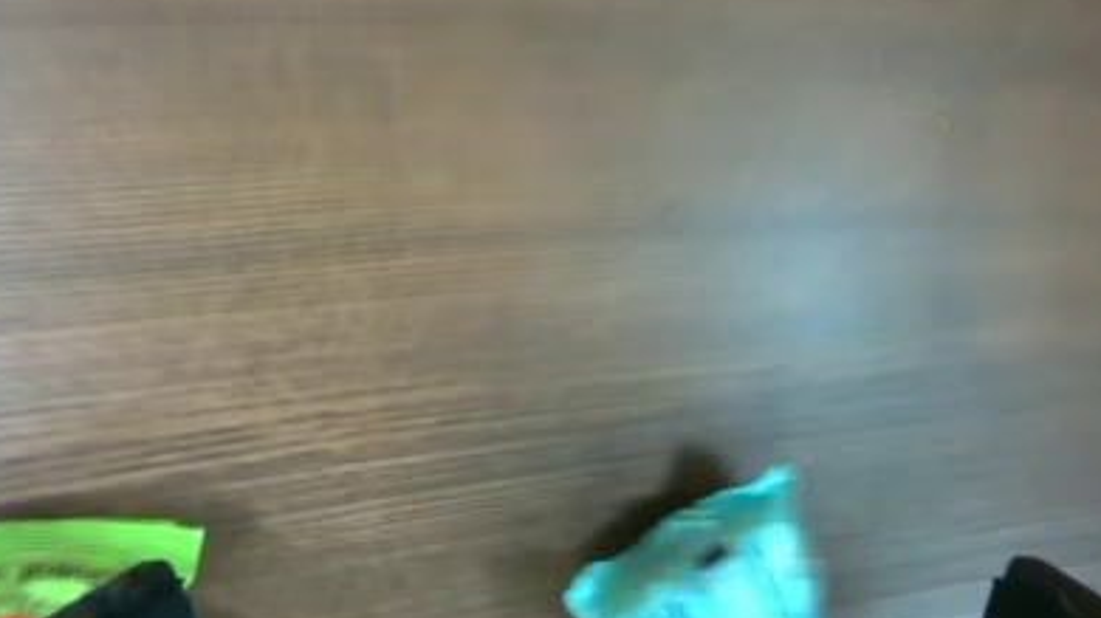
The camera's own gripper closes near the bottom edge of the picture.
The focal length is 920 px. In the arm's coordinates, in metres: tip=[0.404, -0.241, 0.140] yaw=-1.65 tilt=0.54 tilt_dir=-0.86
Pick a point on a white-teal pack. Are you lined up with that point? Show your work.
White-teal pack: pixel (695, 610)
Where the gripper would land: (360, 368)
Offset right in the picture ≈ 0.085 m
Offset up in the picture ≈ -0.068 m
Picture right, in the arm's axes = (cos(yaw), sin(yaw)) = (cos(-1.65), sin(-1.65)) = (-0.079, -0.997)
Picture up, in the arm's axes = (-sin(yaw), cos(yaw)) = (0.997, -0.079)
Move = offset right × picture right + offset up × picture up = 0.085 × (-0.079, -0.997) + (-0.068) × (0.997, -0.079) = (-0.075, -0.079) m
Target = tip + move = (0.404, -0.241) + (-0.075, -0.079) = (0.329, -0.320) m
Length of the move = √((-0.075)² + (-0.079)²) = 0.109 m
Lined up (within 0.02 m)? 0.109 ≥ 0.02, so no
